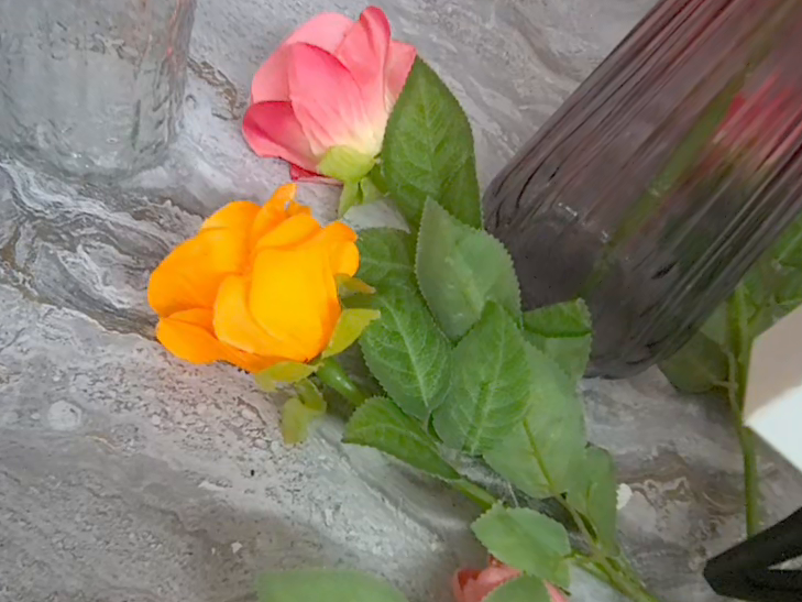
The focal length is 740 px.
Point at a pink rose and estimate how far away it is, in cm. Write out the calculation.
Position in the image: (325, 92)
Opposite edges: (265, 62), (390, 110)
Apparent size = √((390 − 265)² + (110 − 62)²) = 134 px
Actual size ≈ 5.1 cm
Distance = focal length × actual size / apparent size = 740 × 5.1 / 134 = 28.2 cm
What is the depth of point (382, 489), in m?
0.268
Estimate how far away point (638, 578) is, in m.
0.280
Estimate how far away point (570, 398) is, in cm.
26.0
